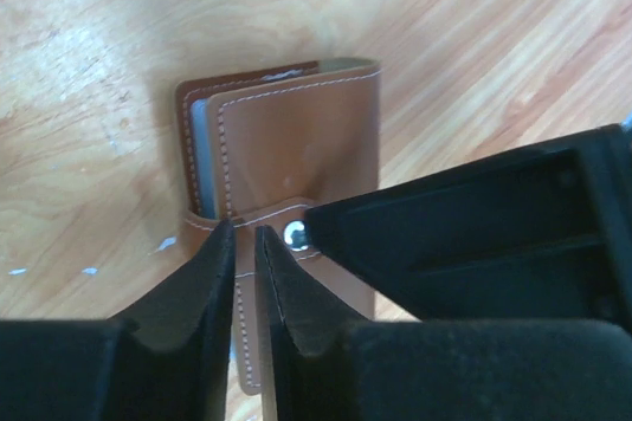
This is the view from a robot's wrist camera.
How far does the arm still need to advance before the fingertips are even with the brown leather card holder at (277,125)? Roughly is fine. 3 centimeters
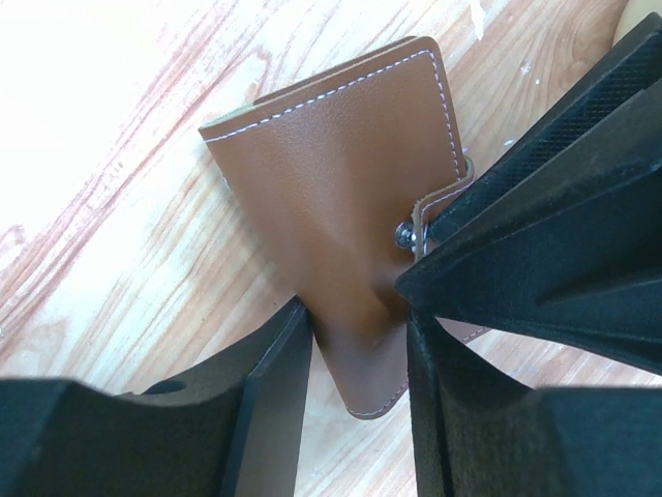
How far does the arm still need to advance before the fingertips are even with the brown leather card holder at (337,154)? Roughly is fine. 1 centimeter
